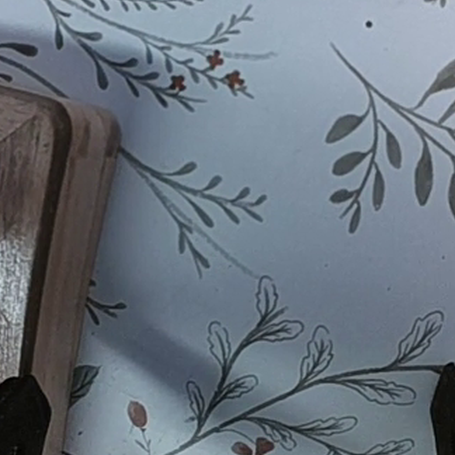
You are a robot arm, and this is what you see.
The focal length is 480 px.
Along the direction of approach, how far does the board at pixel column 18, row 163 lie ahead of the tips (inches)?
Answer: 0.8in
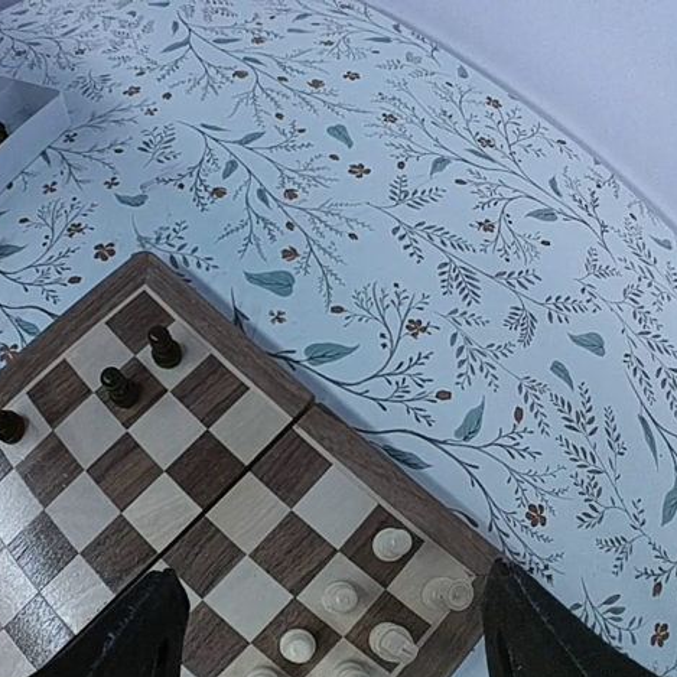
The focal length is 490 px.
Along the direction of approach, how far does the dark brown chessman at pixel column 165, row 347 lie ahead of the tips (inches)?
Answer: 6.1in
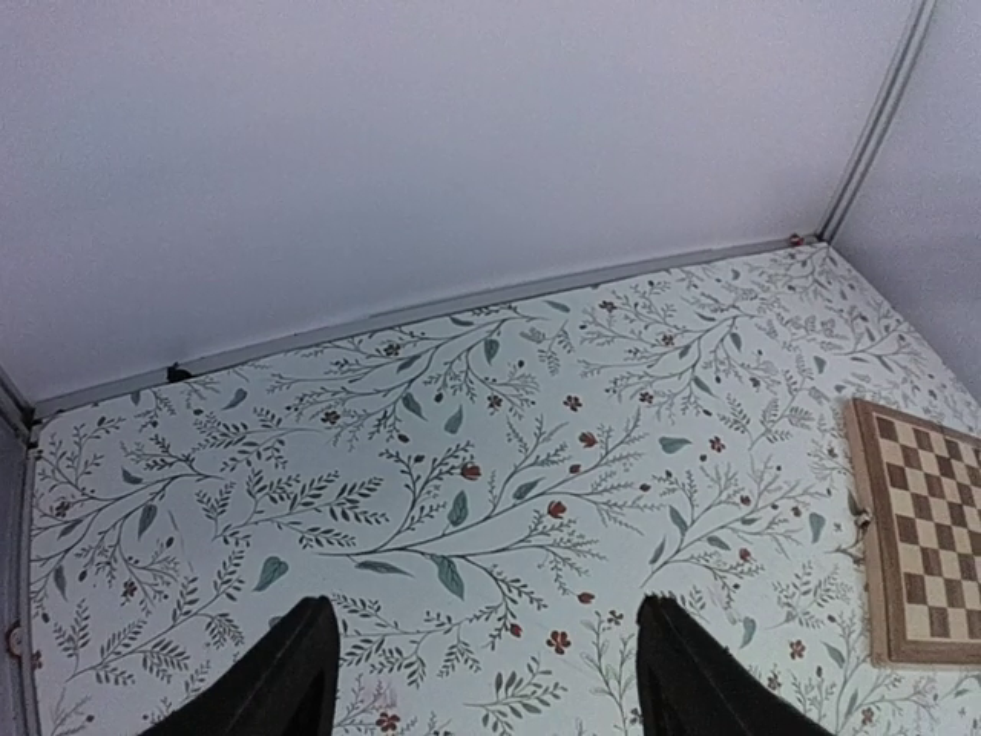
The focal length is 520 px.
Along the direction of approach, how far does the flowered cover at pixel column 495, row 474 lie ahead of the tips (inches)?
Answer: 10.6in
